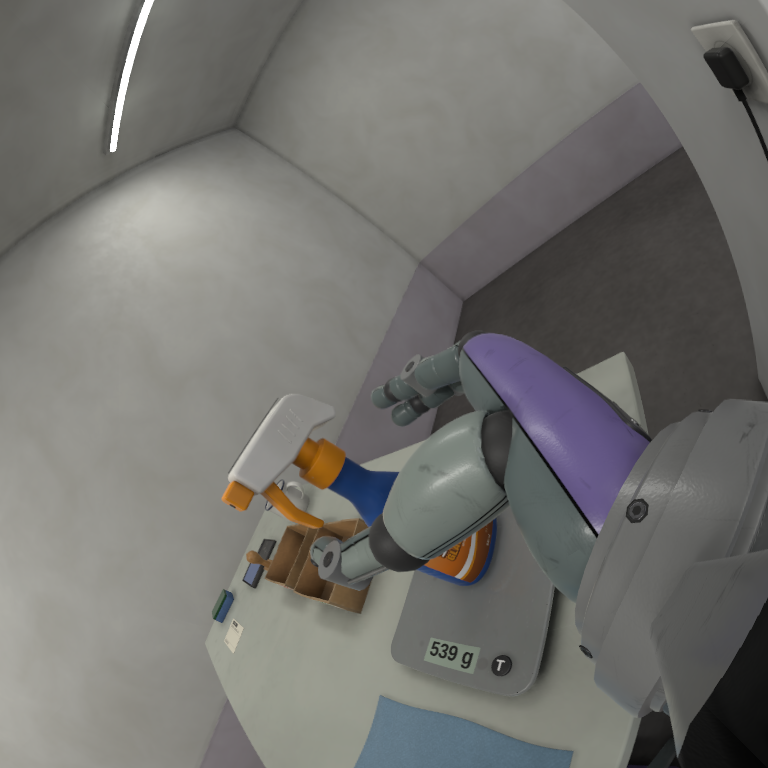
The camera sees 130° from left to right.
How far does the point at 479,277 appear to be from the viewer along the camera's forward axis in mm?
2764

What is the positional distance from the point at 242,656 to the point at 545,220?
2.92m

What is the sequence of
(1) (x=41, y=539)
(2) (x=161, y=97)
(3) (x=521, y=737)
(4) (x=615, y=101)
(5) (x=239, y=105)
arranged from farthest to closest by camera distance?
(5) (x=239, y=105) > (4) (x=615, y=101) > (2) (x=161, y=97) > (1) (x=41, y=539) > (3) (x=521, y=737)

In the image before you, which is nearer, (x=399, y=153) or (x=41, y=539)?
(x=41, y=539)

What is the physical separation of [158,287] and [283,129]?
5.963ft

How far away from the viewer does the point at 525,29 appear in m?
1.15

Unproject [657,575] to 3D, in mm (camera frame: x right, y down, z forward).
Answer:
(36, 25, 29)

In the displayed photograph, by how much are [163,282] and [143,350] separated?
40.7 cm

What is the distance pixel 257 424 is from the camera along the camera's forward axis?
149.3 centimetres

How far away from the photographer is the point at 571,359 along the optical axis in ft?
4.69

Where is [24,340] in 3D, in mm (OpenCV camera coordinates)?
(-1617, -196, 889)

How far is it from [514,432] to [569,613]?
8.74 inches

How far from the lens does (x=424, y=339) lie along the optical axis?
2.44 metres

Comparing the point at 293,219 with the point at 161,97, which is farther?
the point at 293,219

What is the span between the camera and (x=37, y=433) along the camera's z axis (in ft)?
2.77

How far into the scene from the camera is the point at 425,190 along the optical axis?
2328 mm

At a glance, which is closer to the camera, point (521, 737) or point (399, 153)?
point (521, 737)

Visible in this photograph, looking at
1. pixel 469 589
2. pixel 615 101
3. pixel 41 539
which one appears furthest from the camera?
pixel 615 101

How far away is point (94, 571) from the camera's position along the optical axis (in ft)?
2.66

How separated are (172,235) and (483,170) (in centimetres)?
213.4

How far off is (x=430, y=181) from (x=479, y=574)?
2656 mm

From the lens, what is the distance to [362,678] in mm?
285

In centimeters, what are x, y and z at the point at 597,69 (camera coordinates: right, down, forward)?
(138.5, -204.0, 118.0)
